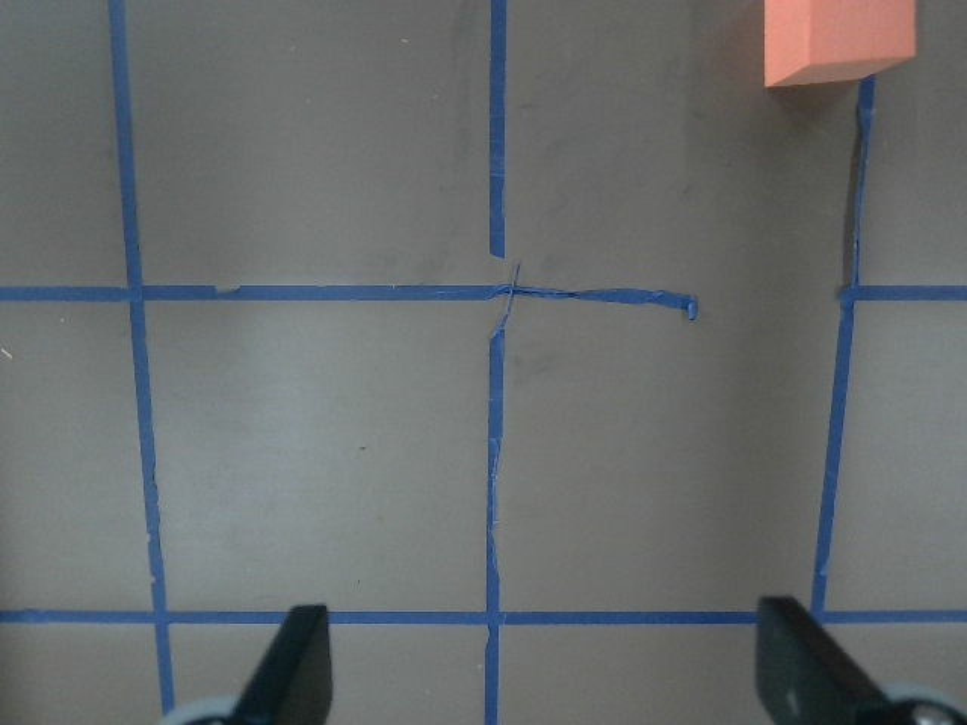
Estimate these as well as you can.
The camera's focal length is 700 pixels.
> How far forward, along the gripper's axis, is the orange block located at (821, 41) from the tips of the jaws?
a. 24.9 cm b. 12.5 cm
a
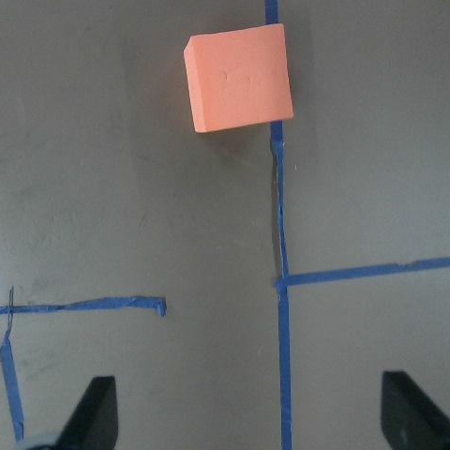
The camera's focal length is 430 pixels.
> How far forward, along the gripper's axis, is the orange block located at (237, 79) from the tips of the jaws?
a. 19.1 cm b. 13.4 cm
b
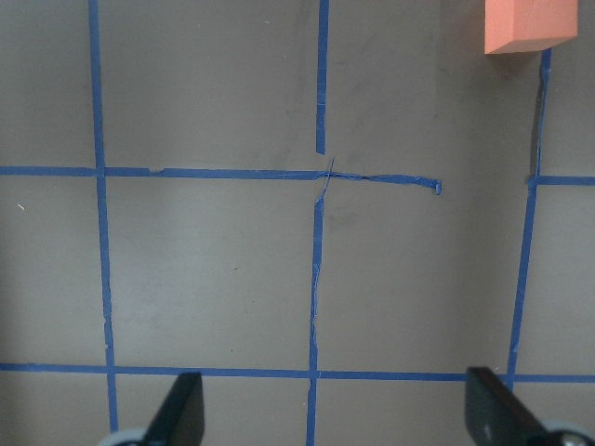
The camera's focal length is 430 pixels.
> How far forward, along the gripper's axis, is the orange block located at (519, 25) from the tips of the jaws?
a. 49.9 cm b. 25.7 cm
b
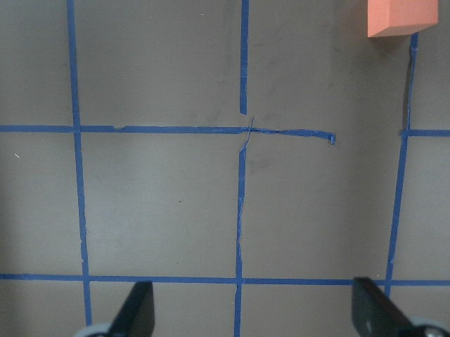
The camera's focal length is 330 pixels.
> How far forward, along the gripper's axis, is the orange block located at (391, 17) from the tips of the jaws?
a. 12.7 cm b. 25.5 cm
b
